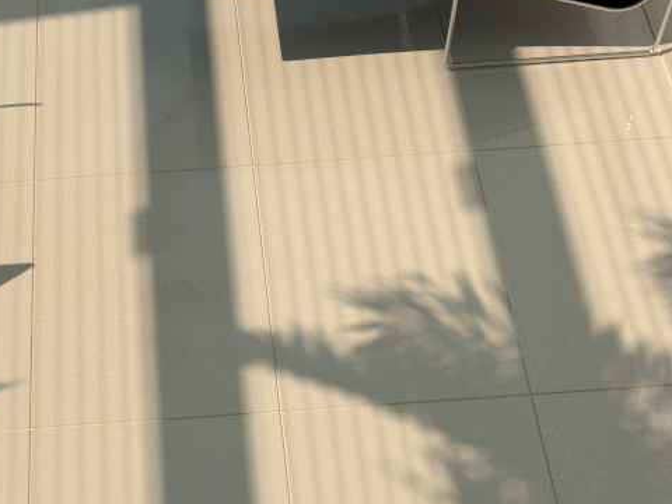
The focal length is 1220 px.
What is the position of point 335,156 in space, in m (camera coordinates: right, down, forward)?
(-0.01, -0.35, 4.80)

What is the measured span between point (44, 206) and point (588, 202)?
198cm

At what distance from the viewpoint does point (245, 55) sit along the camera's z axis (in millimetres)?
5172

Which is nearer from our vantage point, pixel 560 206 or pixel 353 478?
pixel 353 478

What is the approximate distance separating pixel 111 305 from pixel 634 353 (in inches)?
70.0

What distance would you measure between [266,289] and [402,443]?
2.58ft

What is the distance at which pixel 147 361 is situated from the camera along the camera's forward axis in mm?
4100

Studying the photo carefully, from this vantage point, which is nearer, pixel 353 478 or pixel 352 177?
pixel 353 478

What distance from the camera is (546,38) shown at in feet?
17.4

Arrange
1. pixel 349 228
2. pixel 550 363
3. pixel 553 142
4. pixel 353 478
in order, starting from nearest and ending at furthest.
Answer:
pixel 353 478
pixel 550 363
pixel 349 228
pixel 553 142

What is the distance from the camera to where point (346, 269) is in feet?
14.5

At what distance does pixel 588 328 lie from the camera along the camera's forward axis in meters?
4.29

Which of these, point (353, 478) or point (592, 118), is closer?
point (353, 478)

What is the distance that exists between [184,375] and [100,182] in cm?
97

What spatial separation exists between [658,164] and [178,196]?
1.77 meters

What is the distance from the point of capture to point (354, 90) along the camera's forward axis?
505 centimetres

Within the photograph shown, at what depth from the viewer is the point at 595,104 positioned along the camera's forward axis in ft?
16.6

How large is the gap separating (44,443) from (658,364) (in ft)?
6.70

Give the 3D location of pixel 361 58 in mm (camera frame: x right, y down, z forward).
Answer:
(90, -745, 5184)

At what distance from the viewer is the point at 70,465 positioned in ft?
12.5

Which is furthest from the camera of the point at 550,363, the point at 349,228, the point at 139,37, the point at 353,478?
the point at 139,37

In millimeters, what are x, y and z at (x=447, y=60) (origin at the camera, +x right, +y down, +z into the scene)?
(420, -716, 5113)

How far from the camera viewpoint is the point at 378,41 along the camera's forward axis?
17.3 feet
